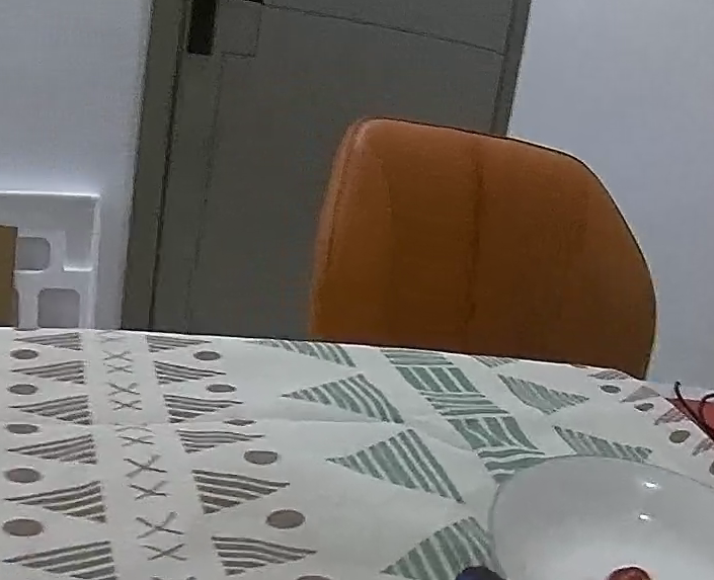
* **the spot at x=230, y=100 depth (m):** 1.66
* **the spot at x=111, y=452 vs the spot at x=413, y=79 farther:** spot at x=413, y=79
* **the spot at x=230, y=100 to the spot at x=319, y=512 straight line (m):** 1.43
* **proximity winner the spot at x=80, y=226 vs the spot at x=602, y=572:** spot at x=602, y=572
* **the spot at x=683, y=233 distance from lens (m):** 1.28
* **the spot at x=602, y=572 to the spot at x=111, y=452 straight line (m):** 0.27
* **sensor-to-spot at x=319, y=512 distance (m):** 0.36
